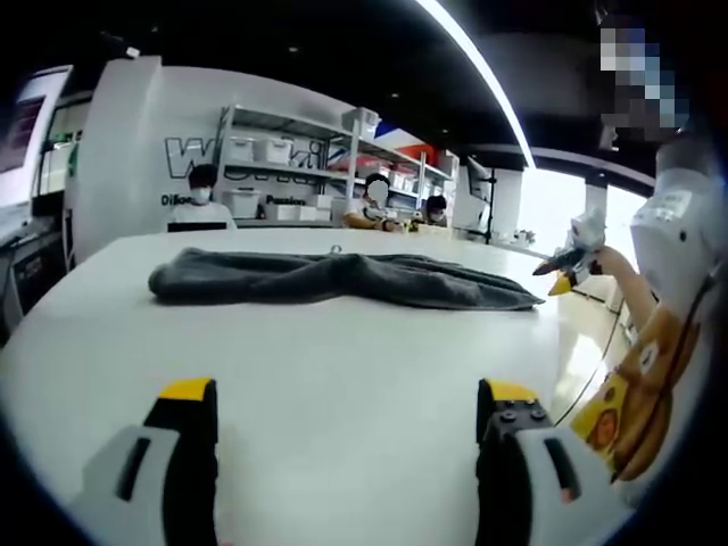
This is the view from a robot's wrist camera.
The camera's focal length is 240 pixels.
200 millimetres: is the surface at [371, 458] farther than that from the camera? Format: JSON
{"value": false}
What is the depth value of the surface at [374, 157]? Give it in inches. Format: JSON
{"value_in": 144.1}
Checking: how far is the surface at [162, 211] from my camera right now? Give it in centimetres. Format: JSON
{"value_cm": 175.9}
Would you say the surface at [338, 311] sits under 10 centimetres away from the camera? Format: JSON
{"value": false}
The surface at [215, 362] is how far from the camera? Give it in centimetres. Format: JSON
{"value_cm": 16.6}
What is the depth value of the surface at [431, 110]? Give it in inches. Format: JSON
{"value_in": 141.4}
